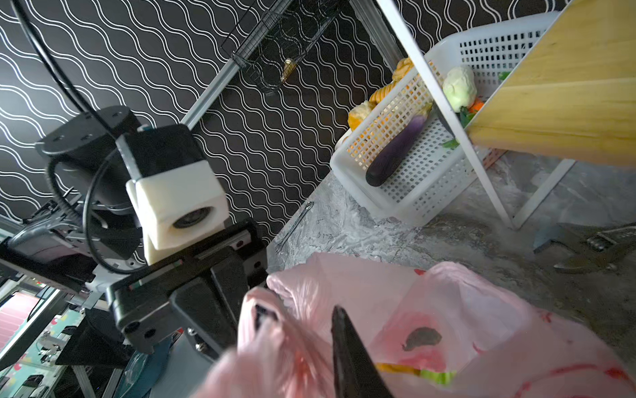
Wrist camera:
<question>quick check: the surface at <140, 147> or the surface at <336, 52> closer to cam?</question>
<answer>the surface at <140, 147></answer>
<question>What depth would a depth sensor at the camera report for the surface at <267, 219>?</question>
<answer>76.4cm</answer>
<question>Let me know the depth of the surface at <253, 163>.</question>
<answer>68.4cm</answer>
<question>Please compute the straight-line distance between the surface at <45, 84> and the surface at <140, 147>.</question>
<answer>65.8cm</answer>
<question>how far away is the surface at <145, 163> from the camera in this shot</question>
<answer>8.9cm</answer>
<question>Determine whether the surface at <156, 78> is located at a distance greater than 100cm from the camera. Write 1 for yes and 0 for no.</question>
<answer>0</answer>
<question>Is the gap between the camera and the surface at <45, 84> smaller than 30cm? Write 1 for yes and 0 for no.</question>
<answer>0</answer>
